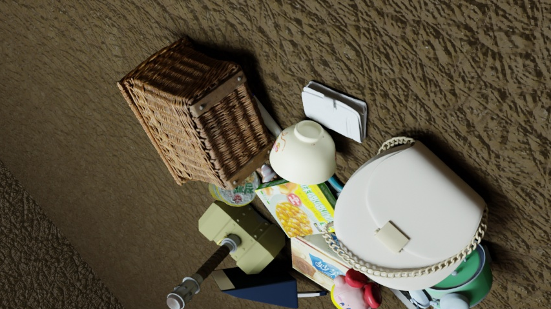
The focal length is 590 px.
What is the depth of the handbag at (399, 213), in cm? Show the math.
Endpoints: (445, 164), (351, 267)
Physical size ≈ 21.9 cm
Size in pixels = √((445 - 351)² + (267 - 164)²) = 139 px
Depth = focal length × physical size / size in pixels = 590 × 21.9 / 139 = 93.0 cm
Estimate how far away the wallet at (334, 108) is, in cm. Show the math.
Endpoints: (301, 94), (366, 124)
Physical size ≈ 11.7 cm
Size in pixels = √((366 - 301)² + (124 - 94)²) = 72 px
Depth = focal length × physical size / size in pixels = 590 × 11.7 / 72 = 95.9 cm
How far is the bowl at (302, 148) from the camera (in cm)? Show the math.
Endpoints: (269, 153), (335, 153)
Physical size ≈ 11.3 cm
Size in pixels = 335 - 269 = 66 px
Depth = focal length × physical size / size in pixels = 590 × 11.3 / 66 = 101.0 cm
